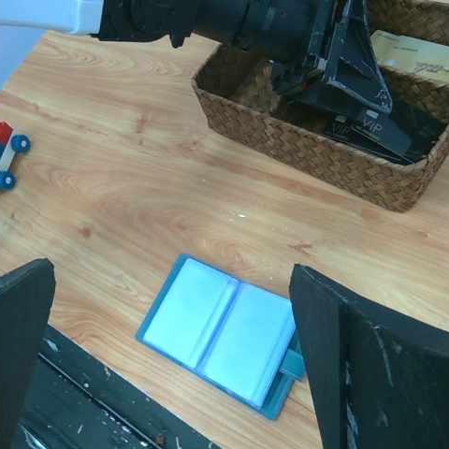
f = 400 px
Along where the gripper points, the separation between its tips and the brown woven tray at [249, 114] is 25.7 centimeters.
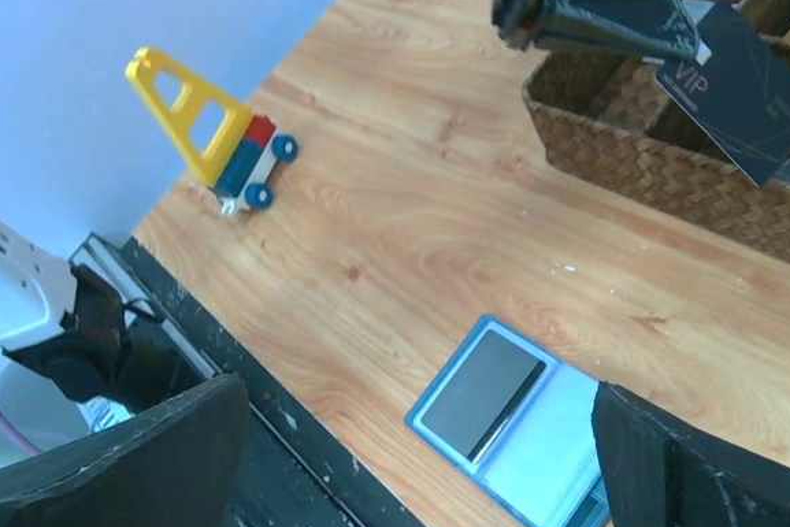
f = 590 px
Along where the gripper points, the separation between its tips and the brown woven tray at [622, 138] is 25.8 centimeters.
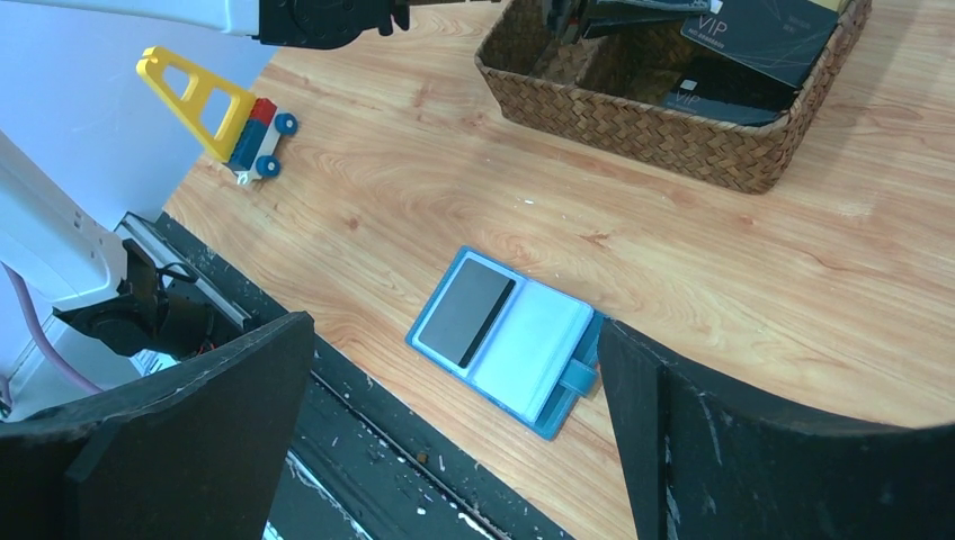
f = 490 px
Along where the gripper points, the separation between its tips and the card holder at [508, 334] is 12.4 centimeters.
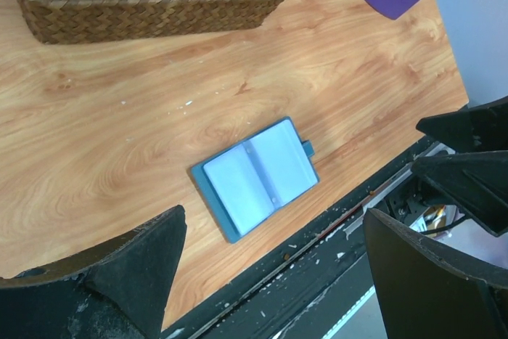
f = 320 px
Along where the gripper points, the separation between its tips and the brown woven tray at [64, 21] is 19.1 centimeters.
